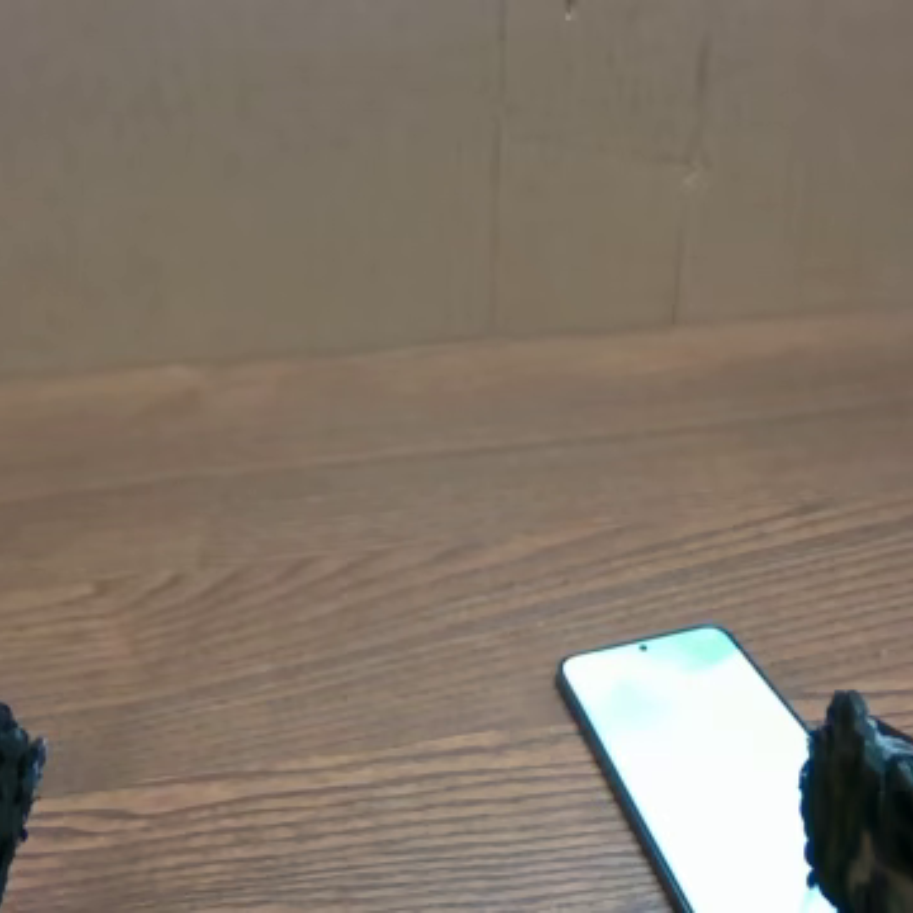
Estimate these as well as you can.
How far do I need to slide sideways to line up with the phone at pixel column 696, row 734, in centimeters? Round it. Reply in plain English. The sideways correction needed to align the end effector with the phone at pixel column 696, row 734 is 10 centimeters right.
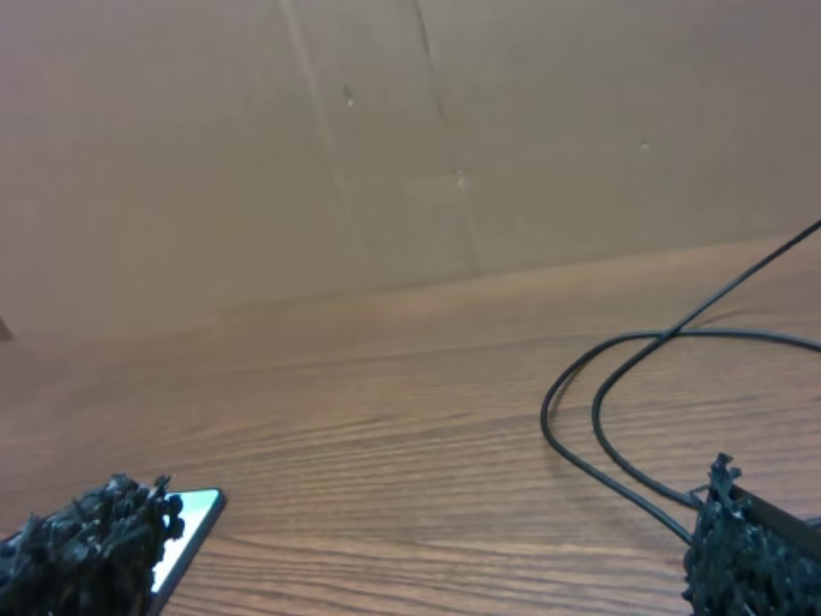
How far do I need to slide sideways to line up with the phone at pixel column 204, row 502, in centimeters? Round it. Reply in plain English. The sideways correction needed to align the end effector with the phone at pixel column 204, row 502 is 17 centimeters left.
